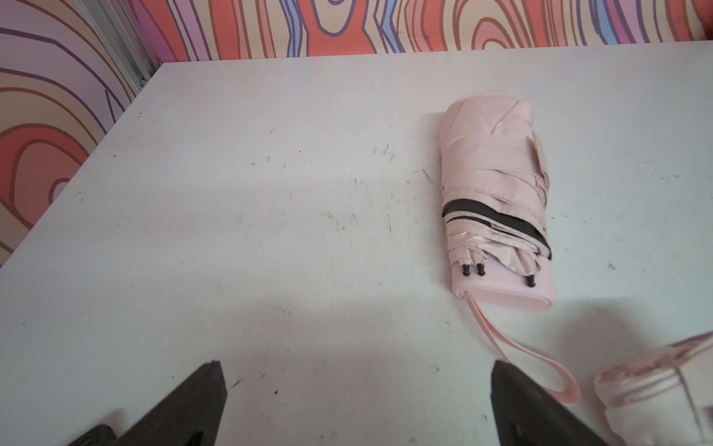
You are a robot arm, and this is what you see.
Give the depth of the spot at pixel (601, 203) relative to the camera. Measure in metres. Round it.
=> 0.21 m
Which lies at a shorter distance from the camera: the spot at pixel (210, 30) or the spot at pixel (178, 332)?
=> The spot at pixel (178, 332)
Estimate the distance between the camera and the spot at pixel (299, 71). Measure in metres. Round it.
=> 0.34 m
